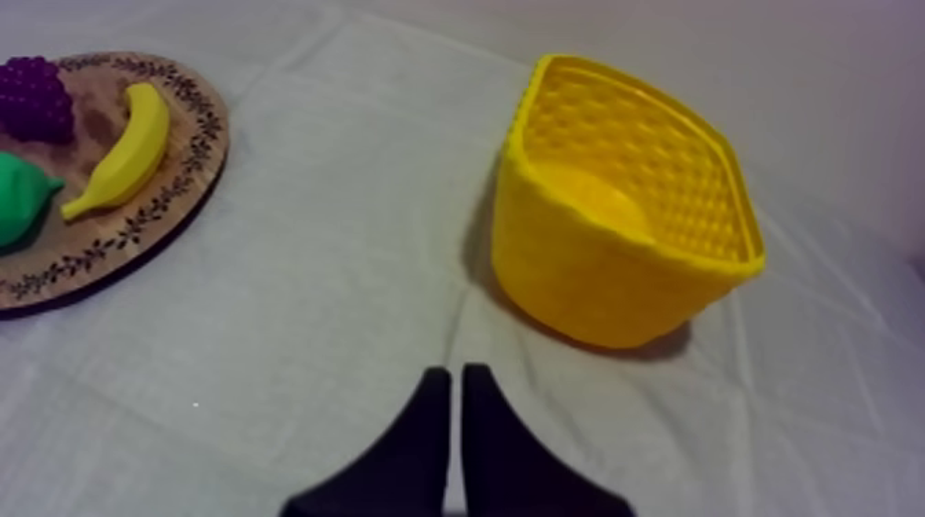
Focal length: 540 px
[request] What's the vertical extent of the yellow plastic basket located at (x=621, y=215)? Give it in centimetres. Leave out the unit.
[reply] 10.4
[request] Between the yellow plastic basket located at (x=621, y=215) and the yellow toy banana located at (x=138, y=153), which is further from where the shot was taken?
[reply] yellow plastic basket
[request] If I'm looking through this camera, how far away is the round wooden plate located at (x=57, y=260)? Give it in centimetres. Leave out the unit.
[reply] 25.3
